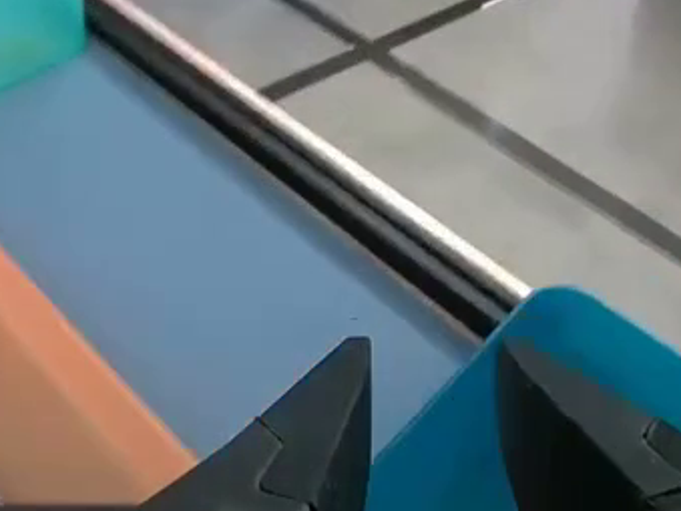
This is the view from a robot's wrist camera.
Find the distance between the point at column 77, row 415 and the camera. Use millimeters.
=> 263 mm
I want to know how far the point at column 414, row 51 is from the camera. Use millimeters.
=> 1984 mm
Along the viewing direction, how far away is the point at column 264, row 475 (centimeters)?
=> 6 cm
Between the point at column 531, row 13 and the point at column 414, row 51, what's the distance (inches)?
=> 19 in
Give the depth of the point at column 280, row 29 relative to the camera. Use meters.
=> 2.03 m
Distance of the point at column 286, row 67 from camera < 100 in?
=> yes
